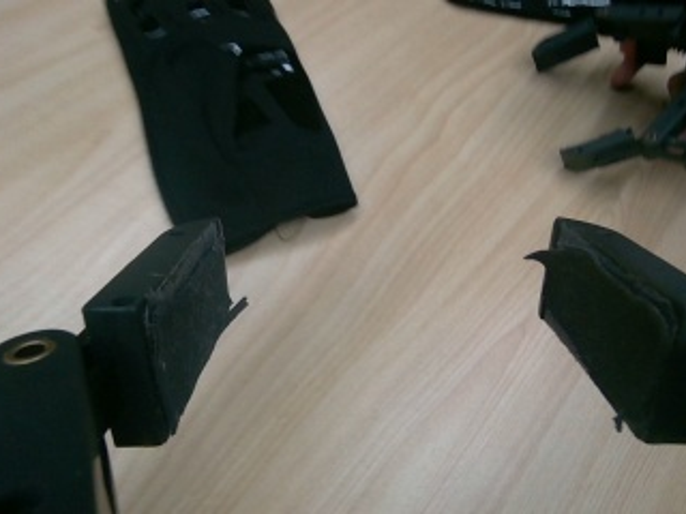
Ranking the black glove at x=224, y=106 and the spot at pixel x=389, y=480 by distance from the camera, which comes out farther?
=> The more distant is the black glove at x=224, y=106.
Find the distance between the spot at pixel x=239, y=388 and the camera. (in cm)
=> Maybe 21.1 cm.
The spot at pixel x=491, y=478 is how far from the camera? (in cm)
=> 21.2 cm, roughly.
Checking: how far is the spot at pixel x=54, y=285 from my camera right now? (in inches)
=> The camera is 8.5 in from the spot at pixel x=54, y=285.
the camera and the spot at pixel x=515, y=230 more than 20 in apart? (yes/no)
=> No.
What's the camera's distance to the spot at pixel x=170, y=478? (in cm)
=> Looks like 19.2 cm.
